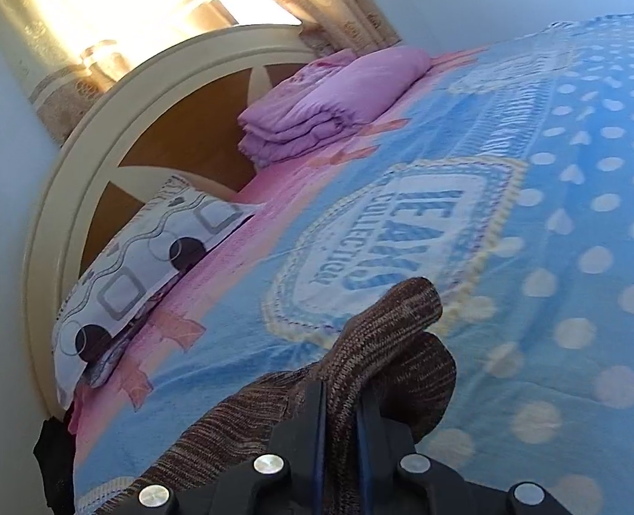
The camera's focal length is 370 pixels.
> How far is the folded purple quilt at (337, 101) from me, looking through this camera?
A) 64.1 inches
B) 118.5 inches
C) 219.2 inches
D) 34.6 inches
D
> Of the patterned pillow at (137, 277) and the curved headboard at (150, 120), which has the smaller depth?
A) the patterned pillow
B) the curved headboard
A
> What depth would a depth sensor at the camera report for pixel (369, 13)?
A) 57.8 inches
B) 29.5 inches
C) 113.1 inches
A
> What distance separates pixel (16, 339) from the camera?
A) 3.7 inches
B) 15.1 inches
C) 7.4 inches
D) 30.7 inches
D
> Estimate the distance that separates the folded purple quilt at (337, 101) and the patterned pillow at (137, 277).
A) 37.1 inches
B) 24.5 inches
B
